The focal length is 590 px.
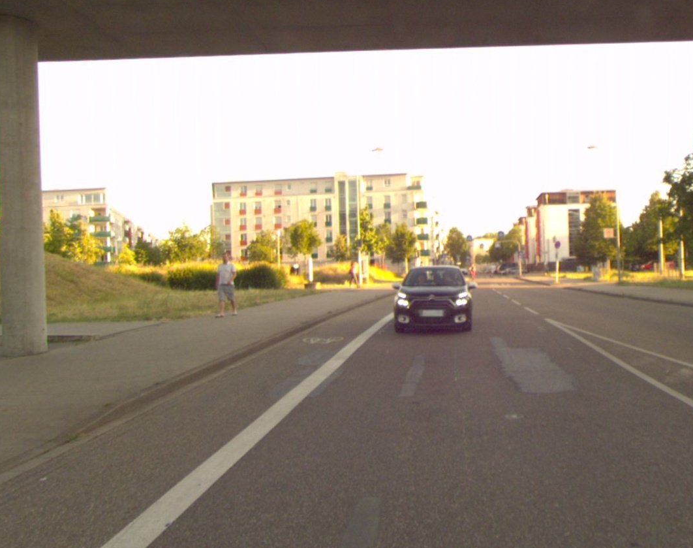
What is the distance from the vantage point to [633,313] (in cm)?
1666

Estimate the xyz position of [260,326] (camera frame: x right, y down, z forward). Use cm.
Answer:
(-188, 128, 1508)

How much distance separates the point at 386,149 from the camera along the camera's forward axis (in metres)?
37.1

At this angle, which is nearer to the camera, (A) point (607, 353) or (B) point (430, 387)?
(B) point (430, 387)

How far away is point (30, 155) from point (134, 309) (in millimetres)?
10280

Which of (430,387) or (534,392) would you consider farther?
(430,387)

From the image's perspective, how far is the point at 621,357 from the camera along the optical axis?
9.24 m

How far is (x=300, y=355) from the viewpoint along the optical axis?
36.4ft

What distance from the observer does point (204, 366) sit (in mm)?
9667

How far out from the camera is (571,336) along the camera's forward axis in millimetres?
11921

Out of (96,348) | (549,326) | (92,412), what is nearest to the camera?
(92,412)

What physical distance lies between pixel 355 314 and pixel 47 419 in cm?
1277

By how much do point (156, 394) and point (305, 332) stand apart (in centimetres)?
641

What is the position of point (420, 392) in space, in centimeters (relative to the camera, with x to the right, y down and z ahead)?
(102, 152, 762)

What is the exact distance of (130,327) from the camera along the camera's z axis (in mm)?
15767

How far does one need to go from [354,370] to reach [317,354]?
1779 millimetres

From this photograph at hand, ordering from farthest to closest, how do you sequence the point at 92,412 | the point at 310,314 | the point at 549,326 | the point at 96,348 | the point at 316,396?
the point at 310,314 > the point at 549,326 > the point at 96,348 > the point at 316,396 > the point at 92,412

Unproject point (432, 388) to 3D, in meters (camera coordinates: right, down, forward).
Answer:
(1.19, 1.50, 7.69)

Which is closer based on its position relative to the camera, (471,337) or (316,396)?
(316,396)

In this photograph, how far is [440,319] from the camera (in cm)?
1215

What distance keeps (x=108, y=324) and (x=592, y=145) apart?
2880 cm

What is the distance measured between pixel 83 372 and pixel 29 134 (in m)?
4.18

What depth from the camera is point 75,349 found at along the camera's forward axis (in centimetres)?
1236
